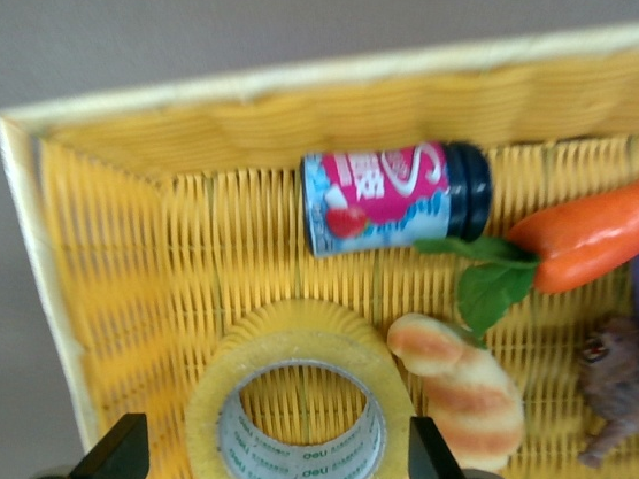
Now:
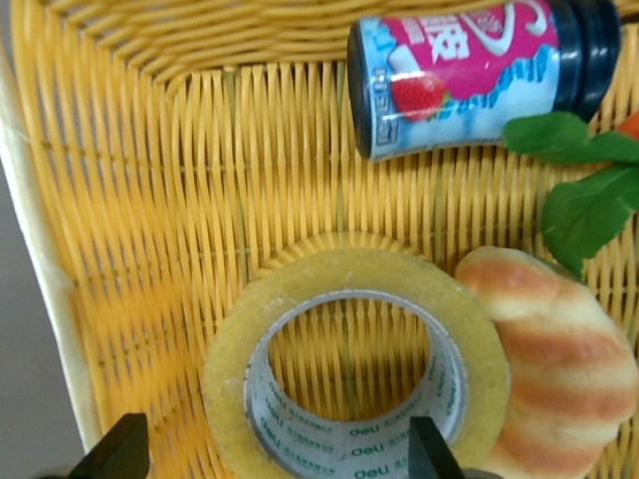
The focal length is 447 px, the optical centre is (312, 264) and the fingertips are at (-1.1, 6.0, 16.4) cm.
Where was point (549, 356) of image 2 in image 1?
[454, 405]
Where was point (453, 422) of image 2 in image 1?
[376, 455]
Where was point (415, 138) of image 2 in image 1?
[346, 248]
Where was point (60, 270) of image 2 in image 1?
[75, 341]
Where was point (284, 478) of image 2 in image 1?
out of view
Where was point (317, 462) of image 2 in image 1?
out of view
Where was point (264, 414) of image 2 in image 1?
[233, 445]
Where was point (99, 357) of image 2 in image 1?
[104, 403]
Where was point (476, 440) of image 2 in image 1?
[392, 470]
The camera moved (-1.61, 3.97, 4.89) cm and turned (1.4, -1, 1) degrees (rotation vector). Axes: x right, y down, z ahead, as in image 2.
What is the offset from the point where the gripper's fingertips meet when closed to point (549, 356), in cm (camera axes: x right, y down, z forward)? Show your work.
In image 1: (454, 405)
Lens distortion: small
Corrected for the turn = (454, 405) rotated by (-1.4, 1, -1) degrees = (466, 415)
Parallax in x = 466 - 549 = -83 px
Pixels from centre = 466 - 312 = 154 px
Depth = (focal length × move right - pixels from centre × move ahead) / parallax = (447 × (-1.61) - 154 × 4.89) / (-83) = (-719.67 - 753.06) / (-83) = -1472.73 / (-83) = 17.7 cm
Right of the camera = (x - centre x) × depth / focal length = (549 - 312) × 17.7 / 447 = 9.4 cm
Down from the camera = (y - centre y) × depth / focal length = (356 - 264) × 17.7 / 447 = 3.6 cm
From the fingertips = (right, down, depth) - fingertips = (9.4, 3.6, 17.7) - (-1.1, 6.0, 16.4) = (10.5, -2.4, 1.3) cm
Would the fingertips close on that exact spot? no
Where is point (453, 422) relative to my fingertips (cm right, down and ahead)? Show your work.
In image 1: (376, 455)
Lens distortion: small
Corrected for the turn = (376, 455) rotated by (-1.4, 1, -1) degrees = (388, 467)
Parallax in x = 388 - 453 = -65 px
Pixels from centre = 388 - 312 = 76 px
Depth = (focal length × move right - pixels from centre × move ahead) / parallax = (447 × (-1.61) - 76 × 4.89) / (-65) = (-719.67 - 371.64) / (-65) = -1091.31 / (-65) = 16.8 cm
Right of the camera = (x - centre x) × depth / focal length = (453 - 312) × 16.8 / 447 = 5.3 cm
Down from the camera = (y - centre y) × depth / focal length = (422 - 264) × 16.8 / 447 = 5.9 cm
From the fingertips = (right, down, depth) - fingertips = (5.3, 5.9, 16.8) - (-1.1, 6.0, 16.4) = (6.4, -0.1, 0.4) cm
Would the fingertips close on that exact spot? no
